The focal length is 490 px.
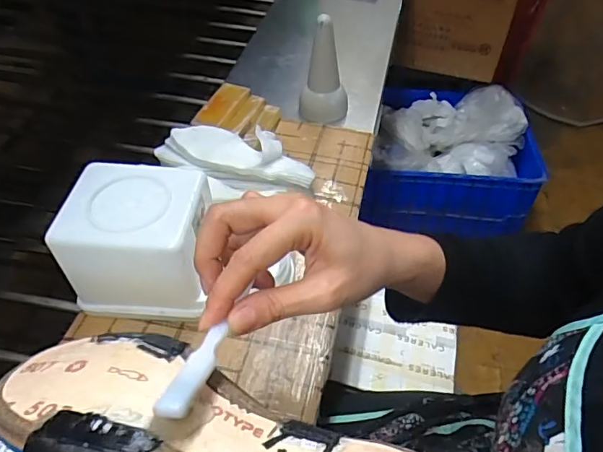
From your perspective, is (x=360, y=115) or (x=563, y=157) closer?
(x=360, y=115)

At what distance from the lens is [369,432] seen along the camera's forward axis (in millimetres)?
459

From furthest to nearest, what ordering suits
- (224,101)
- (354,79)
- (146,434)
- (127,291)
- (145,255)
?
(354,79)
(224,101)
(127,291)
(145,255)
(146,434)

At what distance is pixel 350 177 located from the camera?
59.8cm

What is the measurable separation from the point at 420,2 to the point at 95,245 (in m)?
1.288

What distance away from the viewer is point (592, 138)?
6.593ft

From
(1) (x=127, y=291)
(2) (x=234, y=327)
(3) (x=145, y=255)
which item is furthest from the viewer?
(1) (x=127, y=291)

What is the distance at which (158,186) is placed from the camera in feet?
1.425

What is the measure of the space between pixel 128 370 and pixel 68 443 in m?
0.045

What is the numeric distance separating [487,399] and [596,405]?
240 mm

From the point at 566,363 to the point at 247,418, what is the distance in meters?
0.159

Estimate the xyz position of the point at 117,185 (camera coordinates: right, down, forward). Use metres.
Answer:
(-0.158, -0.035, 0.434)

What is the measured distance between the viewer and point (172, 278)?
1.369ft

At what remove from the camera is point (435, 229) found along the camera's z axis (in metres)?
1.473

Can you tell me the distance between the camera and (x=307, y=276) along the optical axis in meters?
0.273

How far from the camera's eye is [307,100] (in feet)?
2.269

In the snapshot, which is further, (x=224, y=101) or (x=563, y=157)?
(x=563, y=157)

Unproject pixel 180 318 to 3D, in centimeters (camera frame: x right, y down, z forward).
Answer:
(-11.0, 8.4, 45.4)

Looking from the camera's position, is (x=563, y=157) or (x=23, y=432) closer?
(x=23, y=432)

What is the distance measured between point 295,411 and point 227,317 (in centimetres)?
18.4

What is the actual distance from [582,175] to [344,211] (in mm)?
1619

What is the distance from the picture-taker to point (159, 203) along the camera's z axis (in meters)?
0.419

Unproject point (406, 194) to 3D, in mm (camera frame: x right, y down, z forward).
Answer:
(298, -89, 1369)
